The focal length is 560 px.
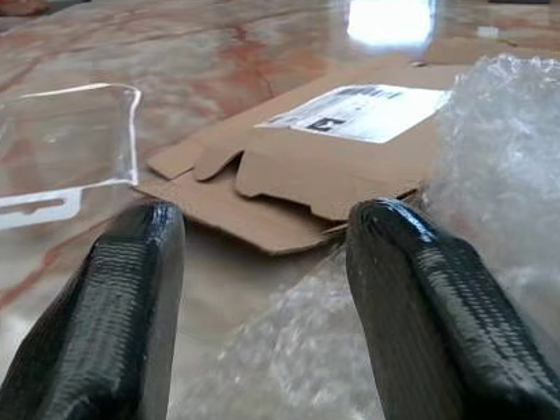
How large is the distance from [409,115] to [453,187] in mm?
166

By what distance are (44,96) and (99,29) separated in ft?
0.908

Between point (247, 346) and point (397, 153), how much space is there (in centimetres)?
13.8

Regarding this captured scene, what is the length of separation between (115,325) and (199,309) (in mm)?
147

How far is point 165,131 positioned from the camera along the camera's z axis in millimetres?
368

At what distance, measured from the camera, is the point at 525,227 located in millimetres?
147

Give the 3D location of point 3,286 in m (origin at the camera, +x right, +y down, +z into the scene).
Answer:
(-0.120, 0.033, 0.232)

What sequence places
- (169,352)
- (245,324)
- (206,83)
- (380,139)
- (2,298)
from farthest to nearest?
(206,83) > (380,139) > (2,298) > (245,324) > (169,352)

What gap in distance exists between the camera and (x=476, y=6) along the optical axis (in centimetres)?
65.0

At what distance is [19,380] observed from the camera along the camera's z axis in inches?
2.32

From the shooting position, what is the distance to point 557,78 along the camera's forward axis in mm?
153

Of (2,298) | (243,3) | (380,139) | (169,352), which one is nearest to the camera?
(169,352)

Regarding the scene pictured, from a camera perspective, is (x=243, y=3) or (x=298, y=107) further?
(x=243, y=3)

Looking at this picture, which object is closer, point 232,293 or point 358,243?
point 358,243

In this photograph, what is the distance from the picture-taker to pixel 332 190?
10.06 inches

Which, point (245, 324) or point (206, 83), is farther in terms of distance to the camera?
point (206, 83)

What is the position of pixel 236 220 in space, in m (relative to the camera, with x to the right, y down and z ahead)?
(-0.020, 0.004, 0.246)

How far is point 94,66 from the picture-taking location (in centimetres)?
53.5

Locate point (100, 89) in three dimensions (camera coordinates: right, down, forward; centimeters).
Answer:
(-15.2, -10.2, 45.4)

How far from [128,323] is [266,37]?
1.839 ft

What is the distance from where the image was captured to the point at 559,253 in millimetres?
142

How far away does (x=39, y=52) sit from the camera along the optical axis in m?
0.601

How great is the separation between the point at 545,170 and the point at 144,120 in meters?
0.299
